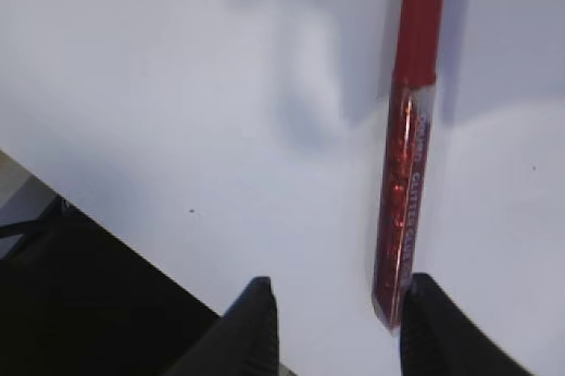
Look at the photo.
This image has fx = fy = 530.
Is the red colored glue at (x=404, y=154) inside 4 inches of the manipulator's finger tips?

Yes

